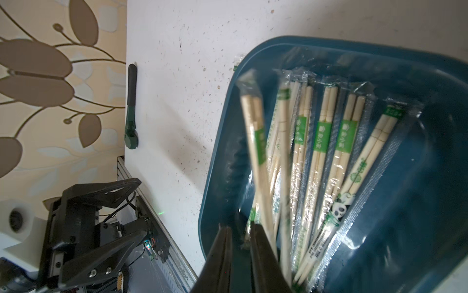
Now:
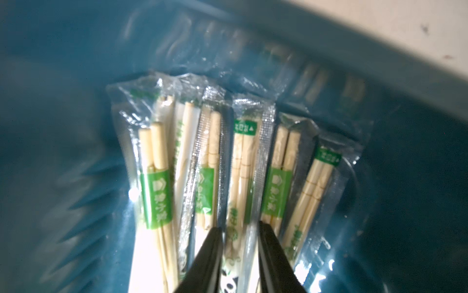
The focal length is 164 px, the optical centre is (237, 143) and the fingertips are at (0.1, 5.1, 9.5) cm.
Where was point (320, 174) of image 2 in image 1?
[385, 124]
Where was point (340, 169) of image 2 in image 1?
[404, 120]
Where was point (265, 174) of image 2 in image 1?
[338, 124]
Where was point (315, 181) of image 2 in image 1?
[381, 128]
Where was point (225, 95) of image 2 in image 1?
[316, 76]
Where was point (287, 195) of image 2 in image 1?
[355, 137]
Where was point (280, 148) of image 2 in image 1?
[350, 107]
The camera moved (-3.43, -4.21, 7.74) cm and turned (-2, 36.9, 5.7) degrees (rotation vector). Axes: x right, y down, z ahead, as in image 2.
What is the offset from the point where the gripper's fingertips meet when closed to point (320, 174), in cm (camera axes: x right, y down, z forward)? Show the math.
Same point in image 1: (385, 124)
Lens distortion: small
With the camera's turn undone = (385, 124) rotated by (2, -36.9, -5.7) degrees = (250, 117)
Shift in x = 250 - 320 = -70 px
Pixels from centre = 250 - 237 = 13 px
Depth = (focal length · move right - pixels from centre · move ahead) / shift = (164 · (-3.43) - 13 · 7.74) / (-70) = (-562.52 - 100.62) / (-70) = -663.14 / (-70) = 9.5 cm
Right of the camera = (x - centre x) · depth / focal length = (320 - 237) · 9.5 / 164 = 4.8 cm
Down from the camera = (y - centre y) · depth / focal length = (174 - 143) · 9.5 / 164 = 1.8 cm
Offset = (right, down, depth) - fingertips = (4.8, 1.8, 9.5) - (0.1, 5.1, 9.5) = (4.7, -3.3, 0.0) cm
Between the fingers? no
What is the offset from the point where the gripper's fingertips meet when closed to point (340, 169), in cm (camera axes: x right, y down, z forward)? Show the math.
Same point in image 1: (404, 120)
Lens distortion: small
With the camera's turn undone = (404, 120) rotated by (2, -36.9, -5.7) degrees = (260, 114)
Shift in x = 260 - 340 = -80 px
Pixels from centre = 260 - 237 = 23 px
Depth = (focal length · move right - pixels from centre · move ahead) / shift = (164 · (-3.43) - 23 · 7.74) / (-80) = (-562.52 - 178.02) / (-80) = -740.54 / (-80) = 9.3 cm
Right of the camera = (x - centre x) · depth / focal length = (340 - 237) · 9.3 / 164 = 5.8 cm
Down from the camera = (y - centre y) · depth / focal length = (169 - 143) · 9.3 / 164 = 1.5 cm
Offset = (right, down, depth) - fingertips = (5.8, 1.5, 9.3) - (0.1, 5.1, 9.5) = (5.7, -3.6, -0.2) cm
Between the fingers? no
